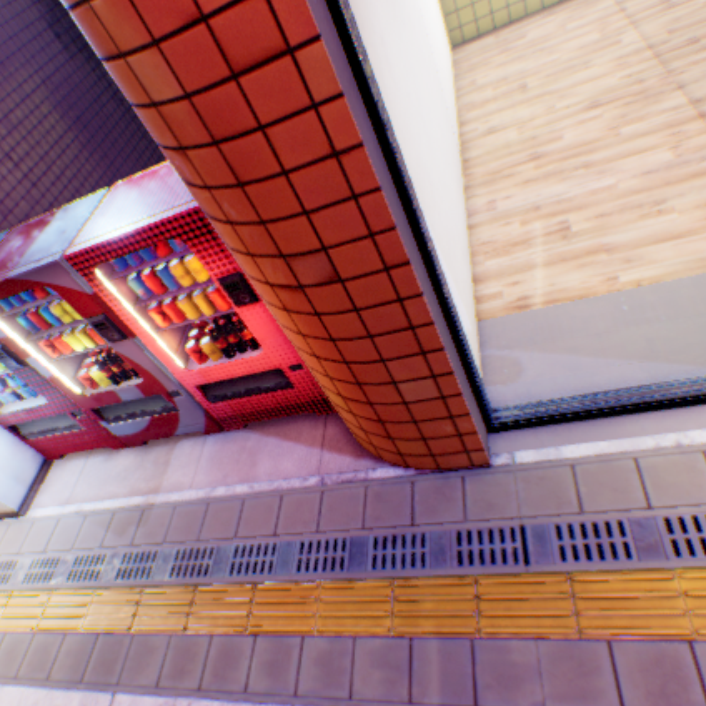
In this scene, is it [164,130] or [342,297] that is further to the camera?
[342,297]

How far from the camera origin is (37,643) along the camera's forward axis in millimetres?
3971

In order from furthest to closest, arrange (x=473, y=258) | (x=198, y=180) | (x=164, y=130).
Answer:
(x=473, y=258) > (x=198, y=180) > (x=164, y=130)

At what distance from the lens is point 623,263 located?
4.37 meters

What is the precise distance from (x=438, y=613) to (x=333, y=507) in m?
1.06

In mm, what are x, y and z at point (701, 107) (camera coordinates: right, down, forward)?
(3248, -2296, 5314)

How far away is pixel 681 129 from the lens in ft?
17.1

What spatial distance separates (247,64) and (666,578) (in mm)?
3068

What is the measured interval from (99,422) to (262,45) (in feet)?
13.2

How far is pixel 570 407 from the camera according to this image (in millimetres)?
3587

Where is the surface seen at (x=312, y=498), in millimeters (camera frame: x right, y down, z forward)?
(-317, 1094, 3944)

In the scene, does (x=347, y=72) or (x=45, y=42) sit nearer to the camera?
(x=347, y=72)

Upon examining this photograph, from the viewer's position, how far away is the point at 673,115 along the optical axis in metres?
5.40

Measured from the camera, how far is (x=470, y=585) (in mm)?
3127

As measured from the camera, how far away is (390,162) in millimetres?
2360

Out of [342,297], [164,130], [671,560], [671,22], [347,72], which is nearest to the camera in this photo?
[347,72]

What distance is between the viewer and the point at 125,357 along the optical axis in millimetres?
4062

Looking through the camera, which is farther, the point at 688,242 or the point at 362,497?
the point at 688,242

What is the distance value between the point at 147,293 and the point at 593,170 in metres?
4.27

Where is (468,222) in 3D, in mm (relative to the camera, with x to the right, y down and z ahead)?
(1146, -1312, 5516)

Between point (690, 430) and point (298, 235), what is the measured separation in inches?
102

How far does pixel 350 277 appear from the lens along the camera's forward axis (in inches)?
98.3

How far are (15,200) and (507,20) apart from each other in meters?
7.37
